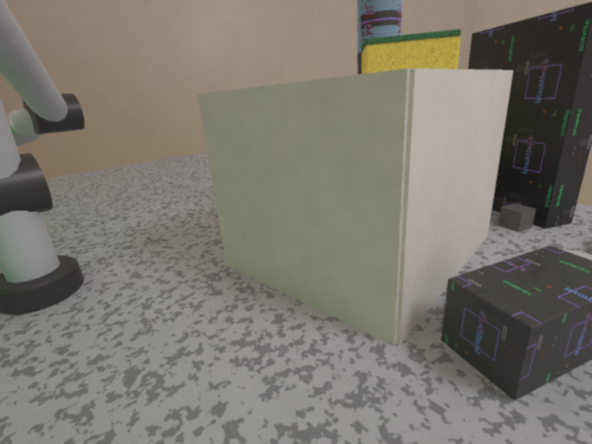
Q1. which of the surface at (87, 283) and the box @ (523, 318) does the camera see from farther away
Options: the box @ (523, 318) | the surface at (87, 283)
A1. the surface at (87, 283)

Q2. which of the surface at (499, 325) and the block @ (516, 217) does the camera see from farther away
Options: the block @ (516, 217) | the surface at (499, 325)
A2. the block @ (516, 217)

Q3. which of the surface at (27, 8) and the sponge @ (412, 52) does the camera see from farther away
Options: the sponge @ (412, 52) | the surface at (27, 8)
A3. the surface at (27, 8)

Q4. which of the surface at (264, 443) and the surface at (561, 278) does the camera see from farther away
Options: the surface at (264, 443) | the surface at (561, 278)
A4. the surface at (561, 278)

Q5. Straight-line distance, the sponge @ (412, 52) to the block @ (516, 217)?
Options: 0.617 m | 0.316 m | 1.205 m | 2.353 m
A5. 0.316 m

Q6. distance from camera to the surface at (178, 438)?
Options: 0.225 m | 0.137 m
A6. 0.225 m

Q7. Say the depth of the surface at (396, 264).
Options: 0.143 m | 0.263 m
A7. 0.263 m

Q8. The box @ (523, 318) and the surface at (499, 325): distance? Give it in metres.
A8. 0.018 m

